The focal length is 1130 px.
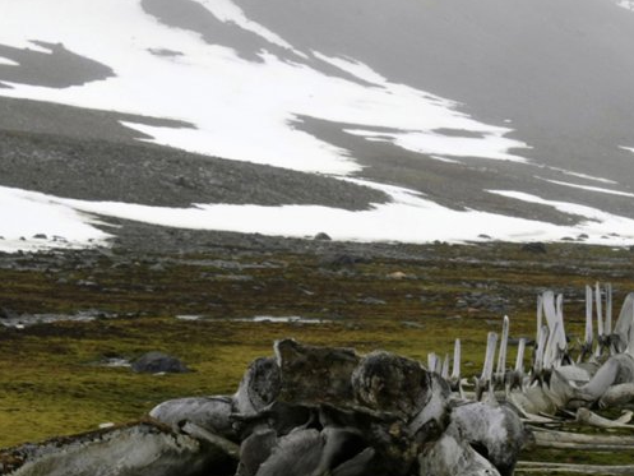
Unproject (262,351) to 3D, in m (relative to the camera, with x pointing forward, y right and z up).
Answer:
(16.26, -0.79, -1.64)

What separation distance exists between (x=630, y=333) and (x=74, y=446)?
8966mm

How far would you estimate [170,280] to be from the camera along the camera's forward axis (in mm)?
26754

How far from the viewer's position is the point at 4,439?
8.96 metres

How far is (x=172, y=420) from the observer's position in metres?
7.48

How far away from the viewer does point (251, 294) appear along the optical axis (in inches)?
999

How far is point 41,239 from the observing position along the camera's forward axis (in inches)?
1312

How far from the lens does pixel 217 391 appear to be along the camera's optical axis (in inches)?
485

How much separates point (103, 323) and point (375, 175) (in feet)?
197

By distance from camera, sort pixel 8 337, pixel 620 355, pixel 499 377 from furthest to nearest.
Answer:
1. pixel 8 337
2. pixel 620 355
3. pixel 499 377

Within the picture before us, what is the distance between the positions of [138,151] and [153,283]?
36.6 meters

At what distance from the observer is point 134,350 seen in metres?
15.6

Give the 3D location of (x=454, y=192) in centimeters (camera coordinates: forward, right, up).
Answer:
(7777, 951, 316)

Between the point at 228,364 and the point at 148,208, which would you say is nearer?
the point at 228,364

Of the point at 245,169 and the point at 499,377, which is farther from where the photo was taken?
the point at 245,169

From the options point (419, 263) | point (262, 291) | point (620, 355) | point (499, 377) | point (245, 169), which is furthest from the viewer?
point (245, 169)

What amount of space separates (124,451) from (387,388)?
1.67 metres

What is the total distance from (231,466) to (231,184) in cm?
5149

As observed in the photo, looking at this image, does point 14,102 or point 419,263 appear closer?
point 419,263

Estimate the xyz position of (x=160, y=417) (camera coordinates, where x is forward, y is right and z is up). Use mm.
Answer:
(7517, -1044, -1198)

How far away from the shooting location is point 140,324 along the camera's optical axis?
61.6ft

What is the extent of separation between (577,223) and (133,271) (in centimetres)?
5106

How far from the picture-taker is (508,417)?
23.7 ft
